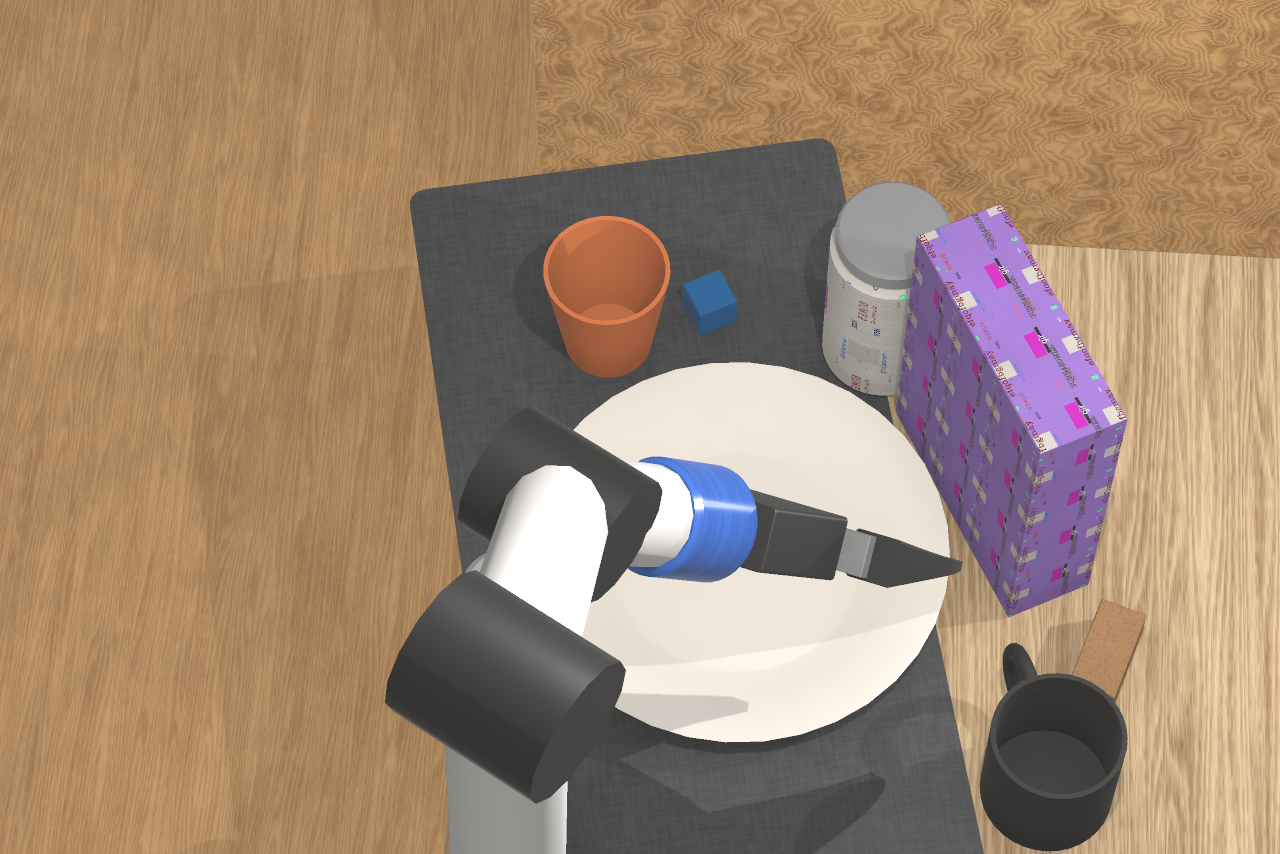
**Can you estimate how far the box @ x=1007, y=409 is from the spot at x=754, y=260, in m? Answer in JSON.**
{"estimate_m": 0.33}

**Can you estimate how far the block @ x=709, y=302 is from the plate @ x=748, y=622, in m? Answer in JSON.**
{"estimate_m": 0.22}

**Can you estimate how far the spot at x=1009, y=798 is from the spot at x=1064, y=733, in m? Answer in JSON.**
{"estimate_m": 0.09}

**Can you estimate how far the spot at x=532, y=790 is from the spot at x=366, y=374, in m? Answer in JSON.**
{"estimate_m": 1.95}

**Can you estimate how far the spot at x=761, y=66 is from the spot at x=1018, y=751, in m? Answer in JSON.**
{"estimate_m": 0.67}

